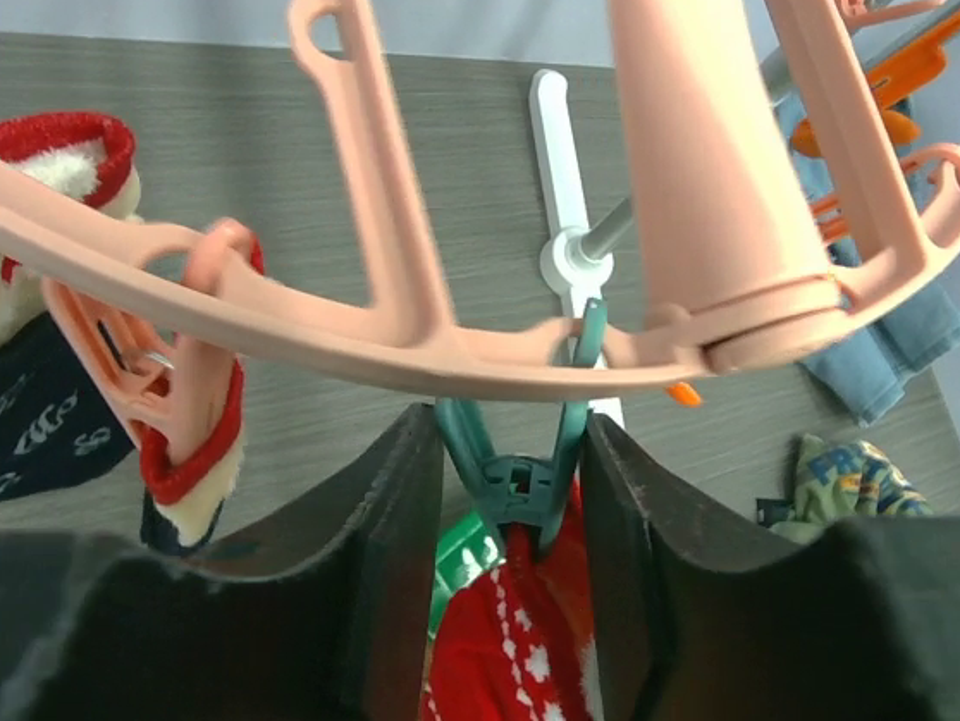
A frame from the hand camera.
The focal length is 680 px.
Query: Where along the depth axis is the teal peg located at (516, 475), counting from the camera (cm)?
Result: Approximately 15.3 centimeters.
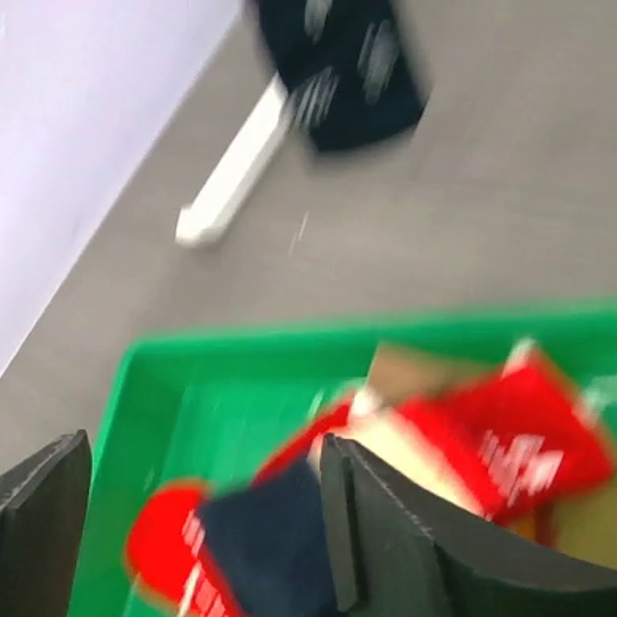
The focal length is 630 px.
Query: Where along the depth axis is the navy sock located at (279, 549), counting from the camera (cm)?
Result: Approximately 27.2 centimeters.
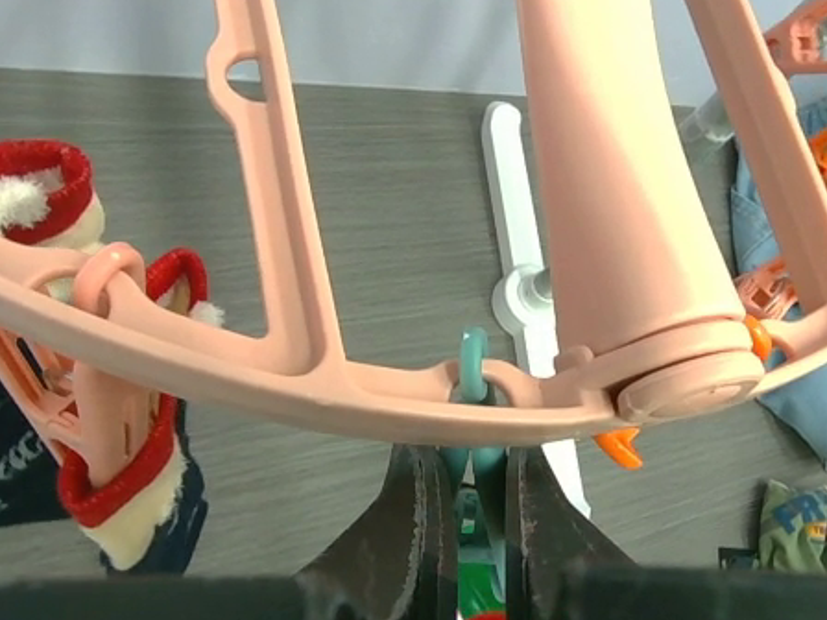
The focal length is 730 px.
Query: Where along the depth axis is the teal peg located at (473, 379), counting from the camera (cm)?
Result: Approximately 12.4 centimeters.
